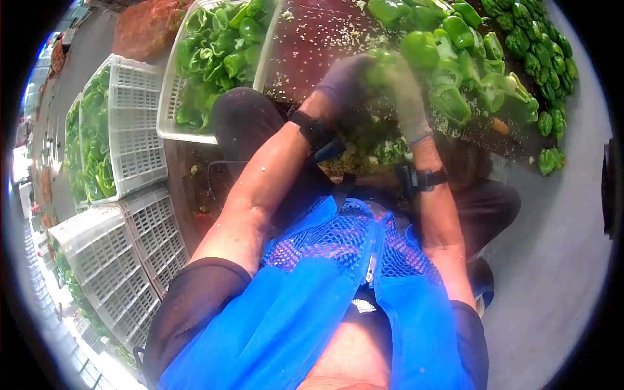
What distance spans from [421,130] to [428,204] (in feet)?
0.399

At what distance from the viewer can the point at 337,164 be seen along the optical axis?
0.658 metres

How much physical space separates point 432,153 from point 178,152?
33.35 inches

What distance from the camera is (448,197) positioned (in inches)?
10.57

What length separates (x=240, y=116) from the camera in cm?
29.0

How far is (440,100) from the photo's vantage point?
0.350 meters

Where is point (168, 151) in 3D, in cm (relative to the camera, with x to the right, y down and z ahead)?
(-56.6, -14.2, 62.0)

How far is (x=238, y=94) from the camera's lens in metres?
0.283

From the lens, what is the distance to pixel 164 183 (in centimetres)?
62.2

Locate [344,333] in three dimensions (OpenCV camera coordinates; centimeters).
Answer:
(2.8, 13.3, 14.5)

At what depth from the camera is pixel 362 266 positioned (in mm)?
202

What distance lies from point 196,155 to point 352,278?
2.693 ft

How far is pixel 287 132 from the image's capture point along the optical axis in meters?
0.289

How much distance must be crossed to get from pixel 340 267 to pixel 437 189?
206 mm

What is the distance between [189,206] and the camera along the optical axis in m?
0.747

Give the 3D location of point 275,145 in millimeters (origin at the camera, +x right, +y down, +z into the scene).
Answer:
(-57, -64, 289)
